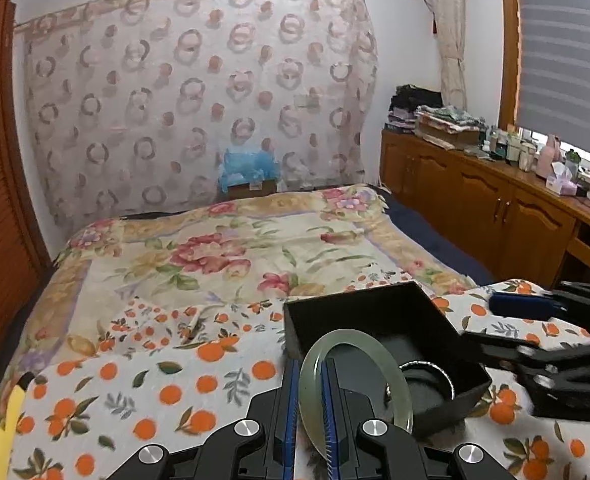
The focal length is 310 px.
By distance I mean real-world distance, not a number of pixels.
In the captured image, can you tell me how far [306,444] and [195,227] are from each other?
1098 millimetres

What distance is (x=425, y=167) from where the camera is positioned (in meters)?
1.793

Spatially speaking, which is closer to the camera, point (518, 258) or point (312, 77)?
point (518, 258)

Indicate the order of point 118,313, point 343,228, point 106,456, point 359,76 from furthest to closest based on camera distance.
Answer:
point 359,76 > point 343,228 > point 118,313 > point 106,456

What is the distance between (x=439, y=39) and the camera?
5.485 feet

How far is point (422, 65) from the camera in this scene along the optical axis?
1940 mm

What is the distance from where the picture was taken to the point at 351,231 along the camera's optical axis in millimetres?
1137

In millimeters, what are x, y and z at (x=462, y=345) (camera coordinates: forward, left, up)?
(156, -99, -59)

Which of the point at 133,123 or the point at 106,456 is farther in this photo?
the point at 133,123

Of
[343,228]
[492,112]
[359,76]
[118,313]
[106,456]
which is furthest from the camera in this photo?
[359,76]

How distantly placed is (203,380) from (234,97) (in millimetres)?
1883

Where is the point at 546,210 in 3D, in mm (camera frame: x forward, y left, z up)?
(1006, -1061, 177)

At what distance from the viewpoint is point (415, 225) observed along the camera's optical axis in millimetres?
1197

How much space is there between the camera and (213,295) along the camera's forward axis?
806mm

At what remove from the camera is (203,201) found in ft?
6.595

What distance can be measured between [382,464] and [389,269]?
2.913 ft

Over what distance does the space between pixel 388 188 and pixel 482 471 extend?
234.1cm

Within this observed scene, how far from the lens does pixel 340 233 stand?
112.6cm

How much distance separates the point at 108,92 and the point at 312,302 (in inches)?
77.04

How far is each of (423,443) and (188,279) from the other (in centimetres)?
81.2

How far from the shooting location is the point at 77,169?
1.612 meters

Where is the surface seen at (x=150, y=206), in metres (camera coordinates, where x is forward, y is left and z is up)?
(1.895, 0.950, 0.250)

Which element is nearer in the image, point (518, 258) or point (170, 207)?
point (518, 258)
